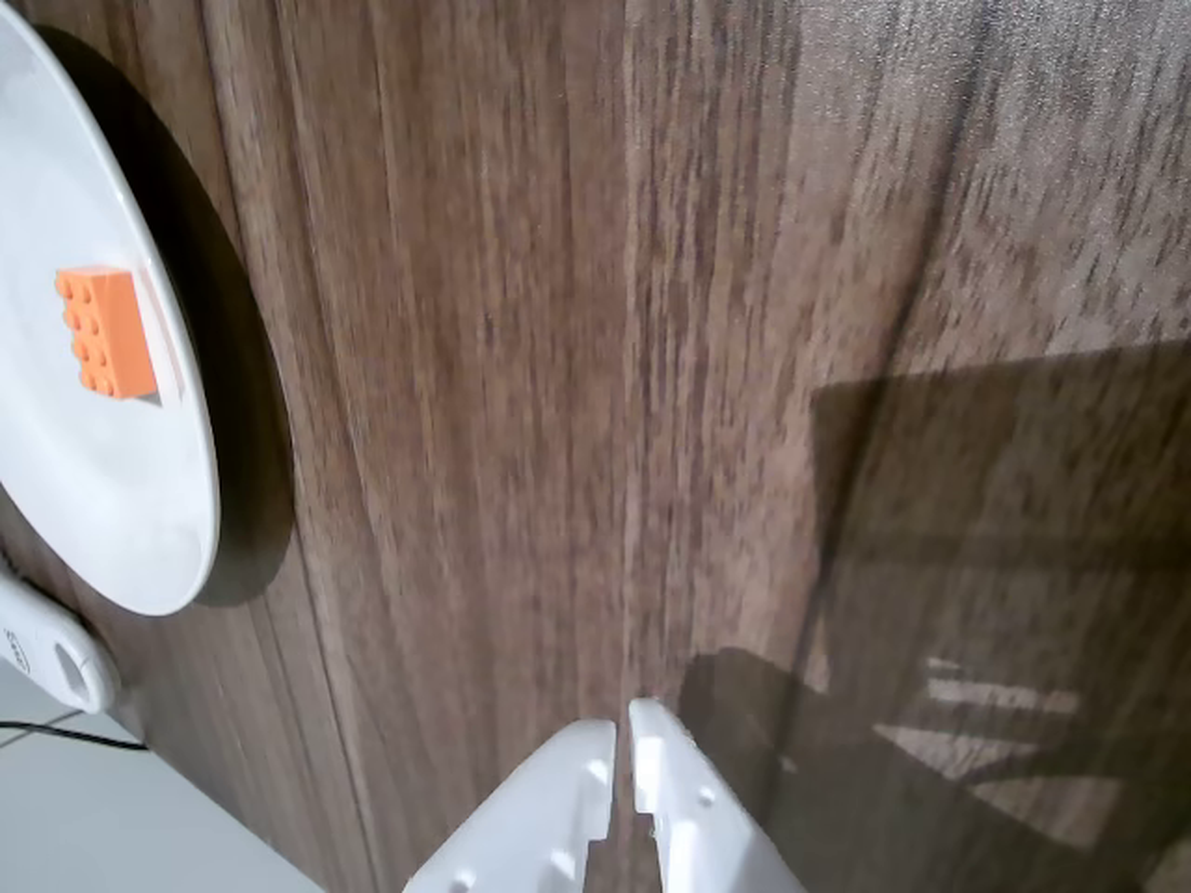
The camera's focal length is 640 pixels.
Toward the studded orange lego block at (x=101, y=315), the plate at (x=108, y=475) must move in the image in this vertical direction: up.
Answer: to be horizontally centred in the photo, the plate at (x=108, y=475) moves right.
